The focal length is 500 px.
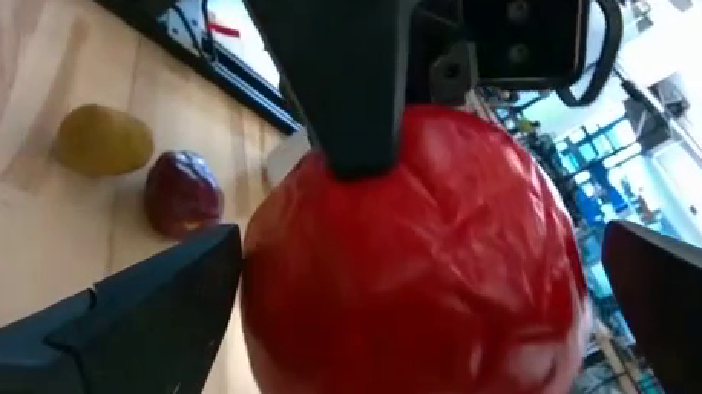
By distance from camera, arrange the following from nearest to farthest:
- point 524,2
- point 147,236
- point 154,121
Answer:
point 524,2 → point 147,236 → point 154,121

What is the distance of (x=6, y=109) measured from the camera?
402 millimetres

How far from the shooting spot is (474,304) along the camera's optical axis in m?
0.084

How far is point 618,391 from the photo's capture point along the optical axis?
2586 millimetres

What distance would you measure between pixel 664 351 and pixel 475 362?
0.115 feet

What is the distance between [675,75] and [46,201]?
16.945 feet

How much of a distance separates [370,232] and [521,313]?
30mm

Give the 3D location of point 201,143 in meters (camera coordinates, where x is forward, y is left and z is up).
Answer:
(0.589, 0.172, 0.063)

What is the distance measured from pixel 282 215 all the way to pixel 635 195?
516.0 centimetres

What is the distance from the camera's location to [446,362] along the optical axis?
84mm

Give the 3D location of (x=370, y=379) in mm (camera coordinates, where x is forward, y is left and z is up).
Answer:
(86, -3, -31)

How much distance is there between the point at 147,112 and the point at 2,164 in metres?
0.177

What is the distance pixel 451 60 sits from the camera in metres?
0.177

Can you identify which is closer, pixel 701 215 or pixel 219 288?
pixel 219 288

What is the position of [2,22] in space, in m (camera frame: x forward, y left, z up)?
(0.442, 0.301, 0.152)

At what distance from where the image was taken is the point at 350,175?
0.094 meters

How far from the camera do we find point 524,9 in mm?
175

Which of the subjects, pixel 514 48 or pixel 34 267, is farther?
pixel 34 267

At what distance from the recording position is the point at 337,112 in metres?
0.098

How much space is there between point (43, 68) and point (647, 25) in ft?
16.522

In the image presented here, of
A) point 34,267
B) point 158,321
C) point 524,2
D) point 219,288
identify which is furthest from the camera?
point 34,267

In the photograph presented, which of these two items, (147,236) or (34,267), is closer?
(34,267)

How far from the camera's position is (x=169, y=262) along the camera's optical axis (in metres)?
0.089
